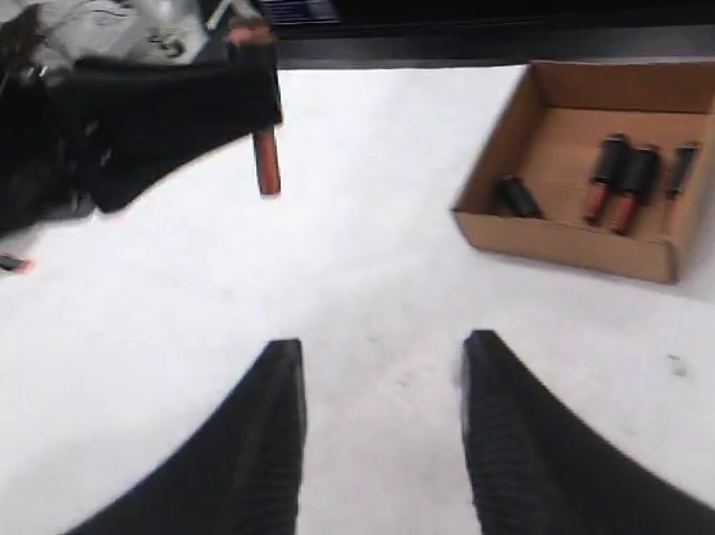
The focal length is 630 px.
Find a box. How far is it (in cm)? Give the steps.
Location: (564, 247)
Endpoints: (491, 134), (713, 175)
Apparent size = sqrt((713 - 491)^2 + (175 - 134)^2) = 226 px
Real size ≈ 17.2 cm
Depth = focal length * real size / apparent size = 630 * 17.2 / 226 = 47.9 cm
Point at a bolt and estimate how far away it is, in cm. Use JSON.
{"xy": [264, 161], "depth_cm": 26.6}
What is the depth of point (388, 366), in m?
0.51
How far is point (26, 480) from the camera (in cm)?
61.7
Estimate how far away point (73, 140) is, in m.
0.25
